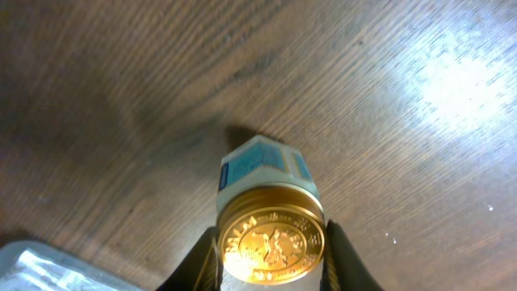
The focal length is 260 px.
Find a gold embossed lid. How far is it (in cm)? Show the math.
Position in the image: (270, 221)
Endpoints: (219, 237), (323, 233)
Span in pixels = √((323 − 219)² + (237 − 233)²) = 104 px
Real span ≈ 3.3 cm
Depth = focal length × real span / span in pixels = 260 × 3.3 / 104 = 8.2 cm
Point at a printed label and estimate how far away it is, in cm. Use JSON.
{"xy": [262, 154], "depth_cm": 10.8}
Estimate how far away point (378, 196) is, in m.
0.15
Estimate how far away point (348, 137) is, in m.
0.13
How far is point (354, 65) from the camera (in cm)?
11.7
